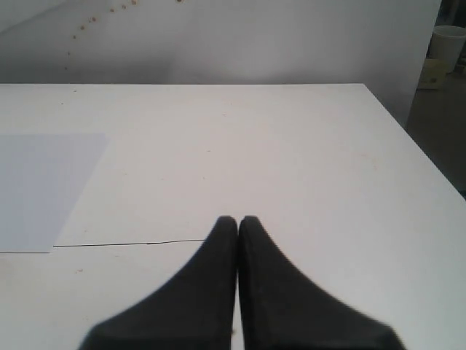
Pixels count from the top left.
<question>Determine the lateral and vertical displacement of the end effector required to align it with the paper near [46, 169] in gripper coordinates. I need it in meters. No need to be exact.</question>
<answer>Move the gripper 0.23 m to the left and 0.09 m down.</answer>
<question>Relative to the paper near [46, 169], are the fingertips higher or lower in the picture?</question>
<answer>In the picture, the fingertips appear lower than the paper near [46, 169].</answer>
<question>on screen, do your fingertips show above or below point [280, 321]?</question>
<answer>In the picture, the fingertips are above point [280, 321].</answer>
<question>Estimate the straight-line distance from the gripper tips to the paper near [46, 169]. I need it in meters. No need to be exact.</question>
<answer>About 0.40 m straight-line.</answer>
